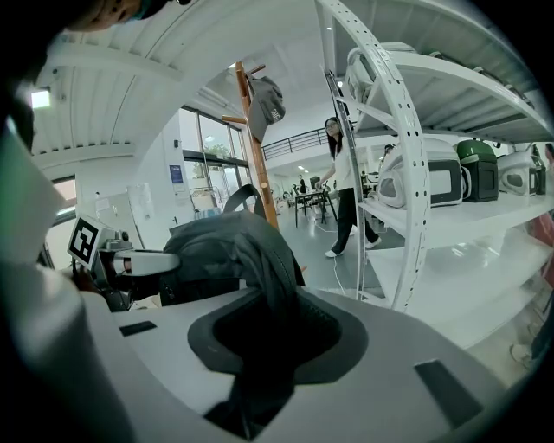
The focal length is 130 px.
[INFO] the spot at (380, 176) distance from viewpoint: 47 centimetres
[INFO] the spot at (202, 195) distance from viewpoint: 345 centimetres
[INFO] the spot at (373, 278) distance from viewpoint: 99 centimetres
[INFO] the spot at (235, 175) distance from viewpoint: 494 centimetres
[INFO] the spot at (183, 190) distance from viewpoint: 275 centimetres
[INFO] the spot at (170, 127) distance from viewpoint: 234 centimetres
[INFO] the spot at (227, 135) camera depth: 461 centimetres
